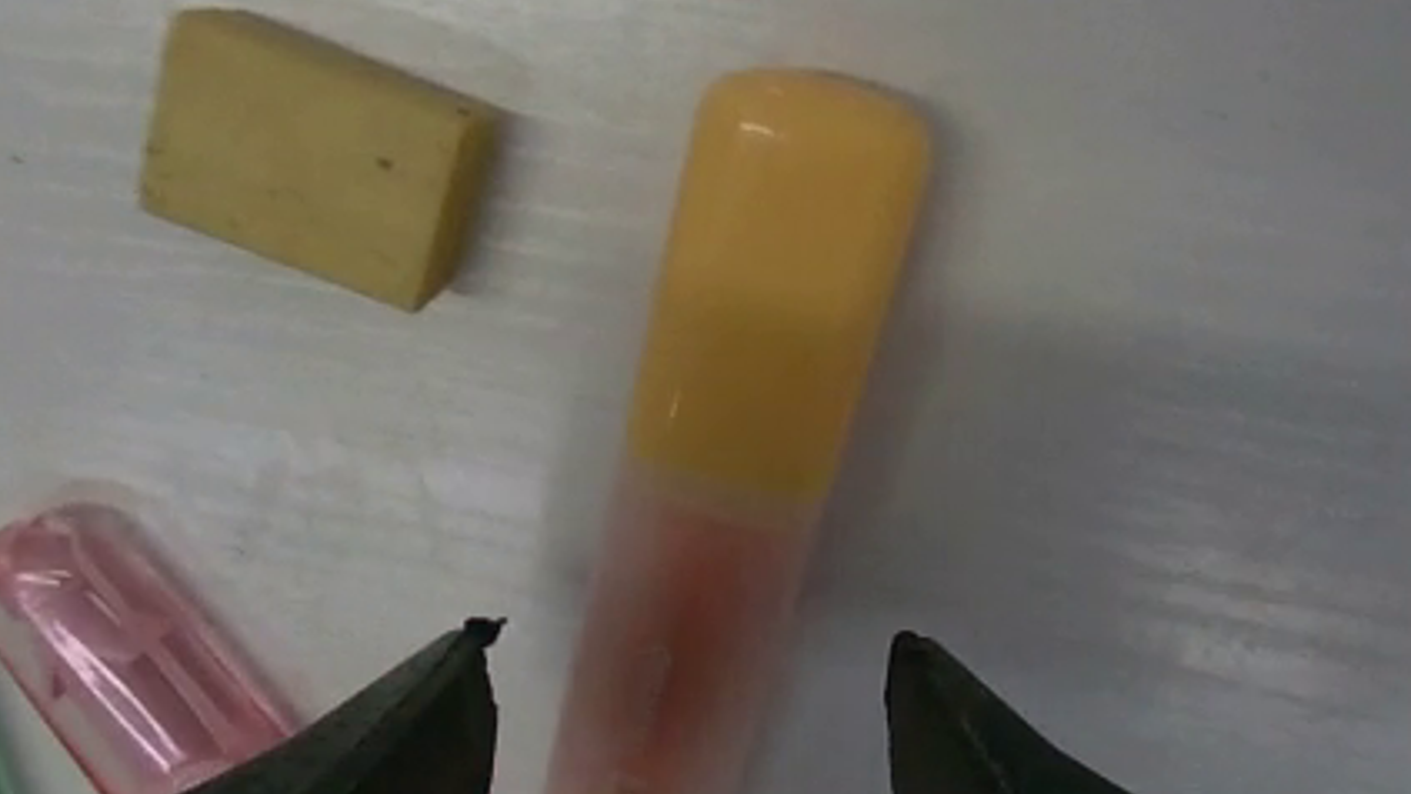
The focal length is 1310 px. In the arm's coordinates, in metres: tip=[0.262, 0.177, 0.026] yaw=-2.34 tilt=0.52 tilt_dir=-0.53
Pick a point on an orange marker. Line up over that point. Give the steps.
Orange marker: pixel (725, 478)
Spot straight below the gripper: (686, 666)
Error right in the picture: about 0.005 m
Error up in the picture: about 0.024 m
Picture right, in the arm's axes = (cos(yaw), sin(yaw)) = (cos(-2.34), sin(-2.34)) = (-0.696, -0.718)
Picture up, in the arm's axes = (-sin(yaw), cos(yaw)) = (0.718, -0.696)
Move = error right * picture right + error up * picture up = 0.005 * (-0.696, -0.718) + 0.024 * (0.718, -0.696) = (0.014, -0.020) m
Goal = tip + move = (0.262, 0.177) + (0.014, -0.020) = (0.276, 0.157) m
Length of the move = sqrt(0.014^2 + (-0.020)^2) = 0.024 m
Lined up before moving (within 0.02 m)? 0.024 >= 0.02, so no
